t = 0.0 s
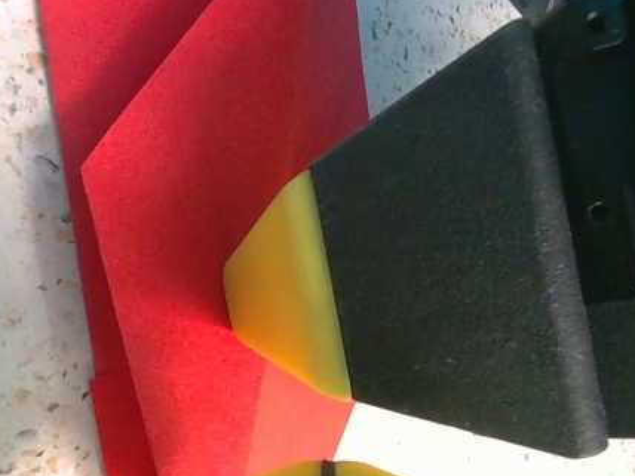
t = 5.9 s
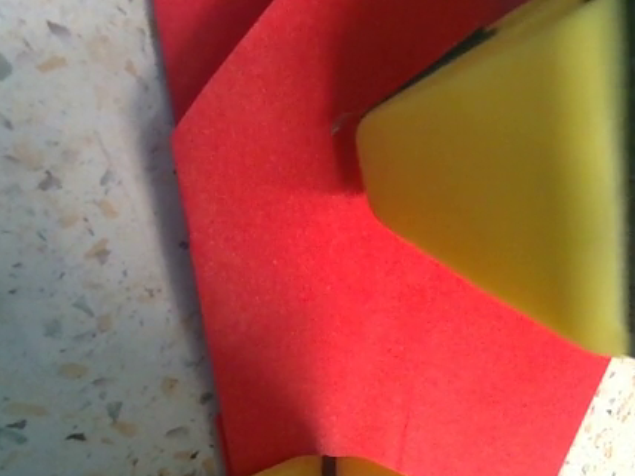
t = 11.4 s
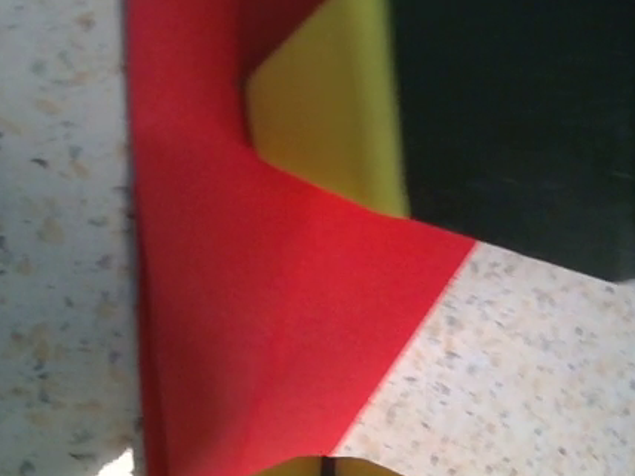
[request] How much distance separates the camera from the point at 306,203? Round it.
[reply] approximately 5 inches
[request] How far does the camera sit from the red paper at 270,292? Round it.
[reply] approximately 5 inches
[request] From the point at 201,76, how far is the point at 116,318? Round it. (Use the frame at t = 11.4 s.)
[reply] approximately 2 inches
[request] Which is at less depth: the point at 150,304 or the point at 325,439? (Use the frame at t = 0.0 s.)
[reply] the point at 150,304
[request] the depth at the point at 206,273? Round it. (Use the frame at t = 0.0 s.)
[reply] approximately 5 inches
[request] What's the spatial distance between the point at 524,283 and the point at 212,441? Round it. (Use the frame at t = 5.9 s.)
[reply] approximately 2 inches
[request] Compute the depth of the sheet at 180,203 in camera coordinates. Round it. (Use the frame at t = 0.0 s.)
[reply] approximately 5 inches
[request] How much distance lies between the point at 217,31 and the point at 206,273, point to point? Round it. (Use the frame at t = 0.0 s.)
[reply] approximately 2 inches
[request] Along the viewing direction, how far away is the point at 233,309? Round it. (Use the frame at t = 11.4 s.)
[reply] approximately 4 inches
